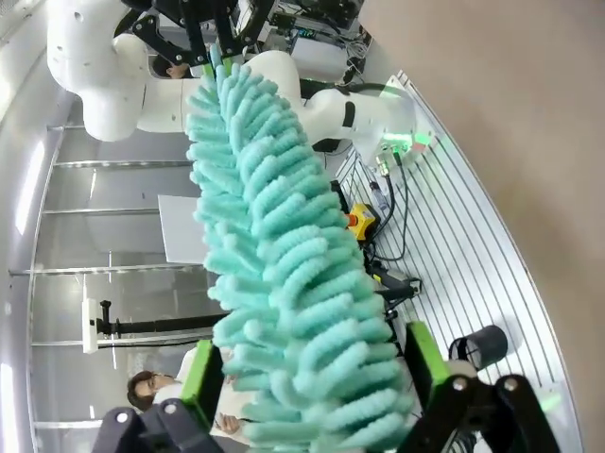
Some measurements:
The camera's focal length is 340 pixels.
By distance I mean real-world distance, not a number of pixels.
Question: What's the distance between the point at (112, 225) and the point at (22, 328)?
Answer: Best guess: 127.3 centimeters.

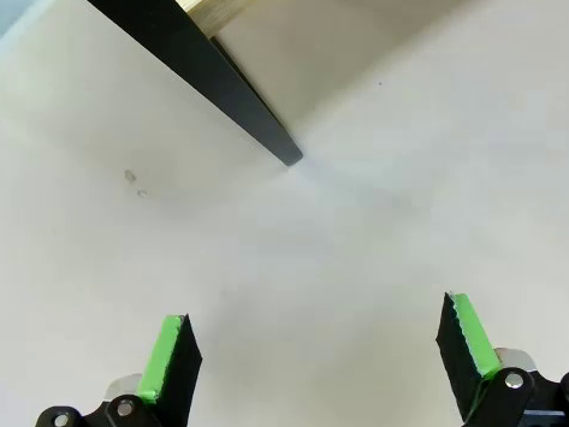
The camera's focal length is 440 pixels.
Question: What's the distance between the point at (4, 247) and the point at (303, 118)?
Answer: Best guess: 24.5 centimeters.

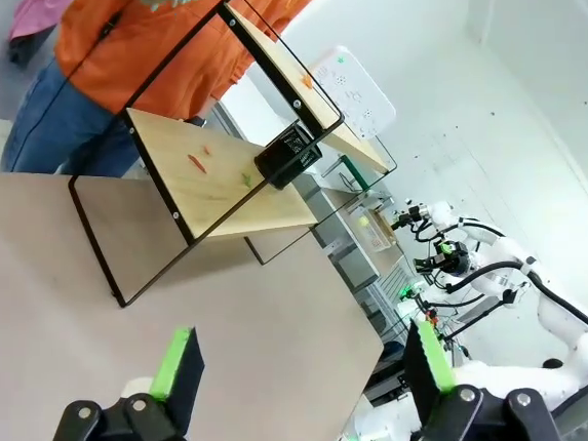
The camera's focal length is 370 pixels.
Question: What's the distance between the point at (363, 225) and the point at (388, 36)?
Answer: Best guess: 163.3 centimeters.

